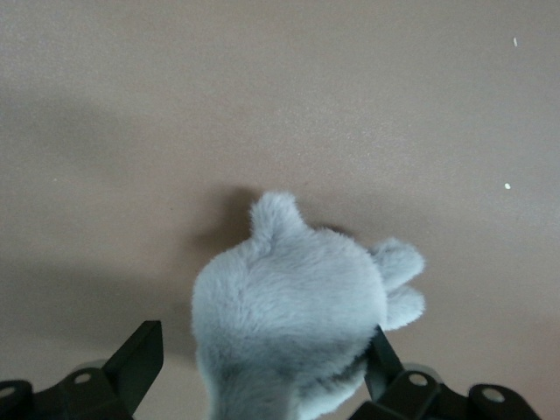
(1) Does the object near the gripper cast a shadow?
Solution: Yes, it does.
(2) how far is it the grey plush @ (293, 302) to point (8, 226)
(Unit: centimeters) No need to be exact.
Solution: 12 centimeters
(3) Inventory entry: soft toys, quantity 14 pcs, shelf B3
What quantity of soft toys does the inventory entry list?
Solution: 14 pcs
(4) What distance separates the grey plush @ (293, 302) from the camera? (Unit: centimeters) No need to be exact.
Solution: About 12 centimeters from the camera.
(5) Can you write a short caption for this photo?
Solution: A pale grey plush toy lies on a plain beige surface beside black gripper fingers.
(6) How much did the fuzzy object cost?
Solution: The photo doesn't show its price, so I can't tell.
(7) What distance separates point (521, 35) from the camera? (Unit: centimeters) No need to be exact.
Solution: Depth: 19 centimeters.
